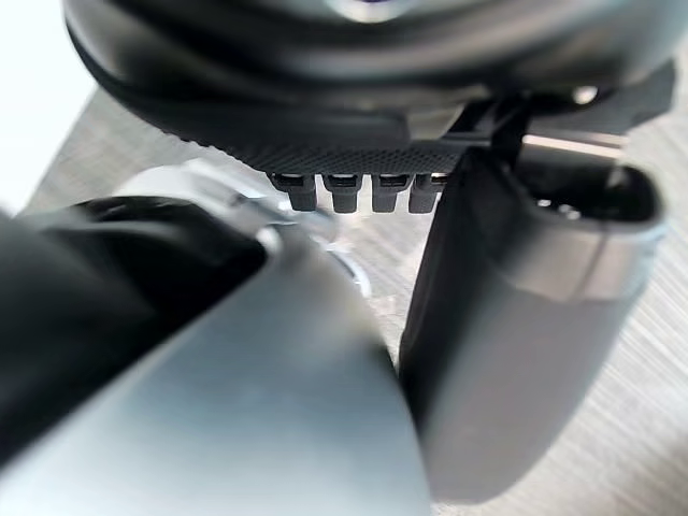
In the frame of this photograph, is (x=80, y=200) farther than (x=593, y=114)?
Yes

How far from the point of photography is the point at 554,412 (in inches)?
2.53

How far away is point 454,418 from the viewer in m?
0.069

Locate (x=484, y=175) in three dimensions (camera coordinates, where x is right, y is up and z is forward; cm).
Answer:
(2.1, 1.6, 5.4)

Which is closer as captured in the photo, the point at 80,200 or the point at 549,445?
the point at 549,445

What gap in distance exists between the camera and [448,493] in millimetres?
82

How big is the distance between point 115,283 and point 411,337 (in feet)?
0.217

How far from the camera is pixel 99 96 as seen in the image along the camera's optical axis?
0.529m

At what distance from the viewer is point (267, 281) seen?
8.4 centimetres

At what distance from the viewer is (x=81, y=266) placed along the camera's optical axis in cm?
6.6

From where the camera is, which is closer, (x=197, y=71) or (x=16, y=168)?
(x=197, y=71)

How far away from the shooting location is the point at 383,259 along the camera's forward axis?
2.162 feet

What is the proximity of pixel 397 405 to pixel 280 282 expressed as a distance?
44 millimetres

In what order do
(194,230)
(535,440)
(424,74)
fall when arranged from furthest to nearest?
(194,230)
(535,440)
(424,74)

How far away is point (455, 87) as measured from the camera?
0.045 m

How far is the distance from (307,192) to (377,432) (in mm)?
98

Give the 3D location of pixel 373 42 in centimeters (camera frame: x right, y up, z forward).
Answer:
(0.2, 2.9, 4.1)

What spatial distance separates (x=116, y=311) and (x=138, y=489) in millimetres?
31

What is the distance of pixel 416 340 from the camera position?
0.073 metres

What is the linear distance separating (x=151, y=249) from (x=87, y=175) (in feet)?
2.168

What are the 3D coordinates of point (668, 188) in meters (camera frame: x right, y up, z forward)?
(0.656, 0.182, 0.681)

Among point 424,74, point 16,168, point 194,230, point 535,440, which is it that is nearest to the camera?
point 424,74

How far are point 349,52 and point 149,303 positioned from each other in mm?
61
